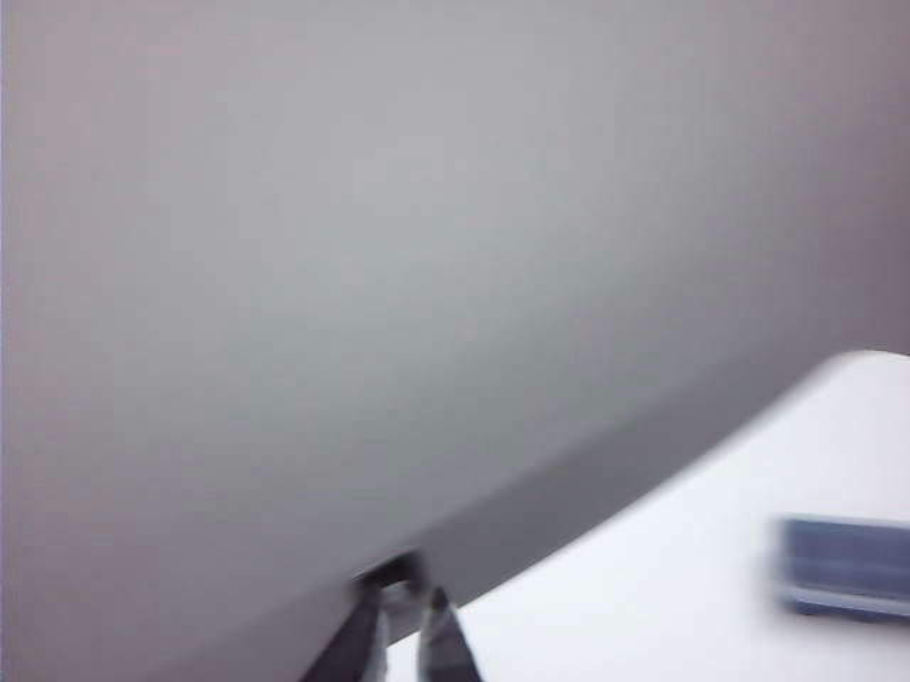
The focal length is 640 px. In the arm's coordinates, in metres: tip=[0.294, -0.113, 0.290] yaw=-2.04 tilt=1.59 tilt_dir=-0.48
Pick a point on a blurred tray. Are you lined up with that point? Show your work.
Blurred tray: at (846, 567)
Where the gripper would land if it went straight down: below the image
Gap right in the image: about 0.176 m
Gap up in the image: about 0.238 m
Image right, in the arm's axes = (cos(yaw), sin(yaw)) = (cos(-2.04), sin(-2.04)) = (-0.452, -0.892)
Image up, in the arm's axes = (-sin(yaw), cos(yaw)) = (0.892, -0.452)
Move = gap right * image right + gap up * image up = 0.176 * (-0.452, -0.892) + 0.238 * (0.892, -0.452) = (0.133, -0.265) m
Target = tip + move = (0.294, -0.113) + (0.133, -0.265) = (0.427, -0.378) m
Length of the move = sqrt(0.133^2 + (-0.265)^2) = 0.297 m
Lined up (within 0.02 m)? 0.297 >= 0.02, so no
